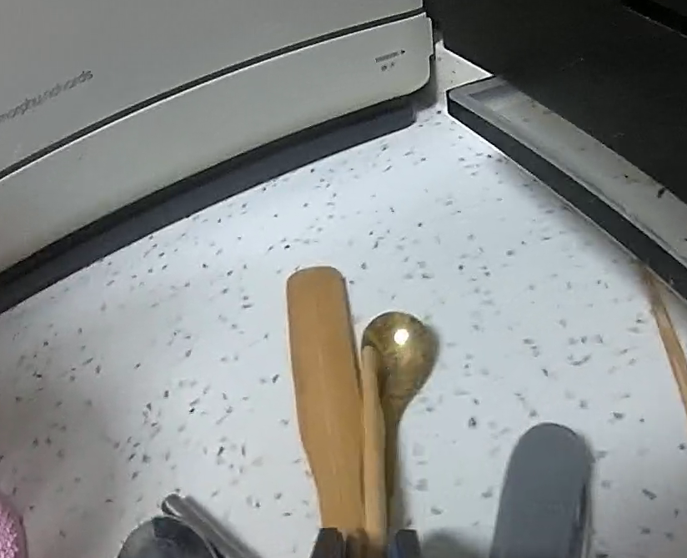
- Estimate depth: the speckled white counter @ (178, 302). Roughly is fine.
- Approximately 26 centimeters.
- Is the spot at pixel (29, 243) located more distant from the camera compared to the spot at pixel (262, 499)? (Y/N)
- Y.
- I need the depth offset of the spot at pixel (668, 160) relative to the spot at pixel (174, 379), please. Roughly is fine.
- Approximately -8 centimeters.
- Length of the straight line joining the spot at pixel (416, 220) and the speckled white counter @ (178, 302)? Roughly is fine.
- Approximately 11 centimeters.
